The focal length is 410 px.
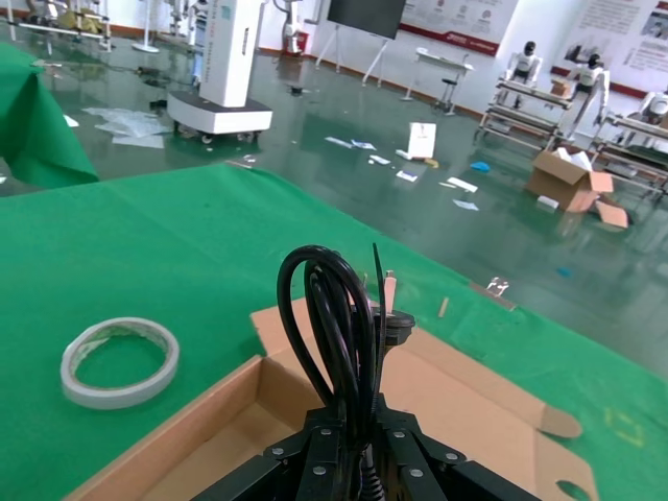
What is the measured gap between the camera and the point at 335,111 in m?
4.600

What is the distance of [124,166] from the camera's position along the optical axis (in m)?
2.262

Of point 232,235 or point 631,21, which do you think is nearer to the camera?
point 232,235

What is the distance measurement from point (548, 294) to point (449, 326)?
2.193 m

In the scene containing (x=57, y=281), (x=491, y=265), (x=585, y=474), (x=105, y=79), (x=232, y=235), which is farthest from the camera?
(x=105, y=79)

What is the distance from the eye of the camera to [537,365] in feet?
1.659

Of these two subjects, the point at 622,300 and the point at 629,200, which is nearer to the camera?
the point at 622,300

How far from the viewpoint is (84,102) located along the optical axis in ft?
9.708

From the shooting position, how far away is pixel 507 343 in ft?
1.734

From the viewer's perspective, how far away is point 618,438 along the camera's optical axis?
0.432 meters

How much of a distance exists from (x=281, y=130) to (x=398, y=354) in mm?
3430

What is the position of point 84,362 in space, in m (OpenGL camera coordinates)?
(-0.214, -0.093, -0.344)

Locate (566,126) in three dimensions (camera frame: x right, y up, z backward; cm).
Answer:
(312.5, 171.7, -550.8)

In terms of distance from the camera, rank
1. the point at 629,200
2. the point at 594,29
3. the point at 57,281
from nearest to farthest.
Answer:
the point at 57,281, the point at 629,200, the point at 594,29

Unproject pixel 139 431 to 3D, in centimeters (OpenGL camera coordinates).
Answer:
(-14.9, -13.6, -30.8)

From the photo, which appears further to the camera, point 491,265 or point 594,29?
point 594,29

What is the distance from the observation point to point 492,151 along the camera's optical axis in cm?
485.4

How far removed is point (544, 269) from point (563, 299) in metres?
0.330

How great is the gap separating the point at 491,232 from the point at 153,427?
298.4cm

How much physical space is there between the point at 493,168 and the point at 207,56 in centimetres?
305.8

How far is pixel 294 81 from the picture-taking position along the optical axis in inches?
201.04

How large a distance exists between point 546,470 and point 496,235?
2.822 meters

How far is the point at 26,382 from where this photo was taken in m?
0.317
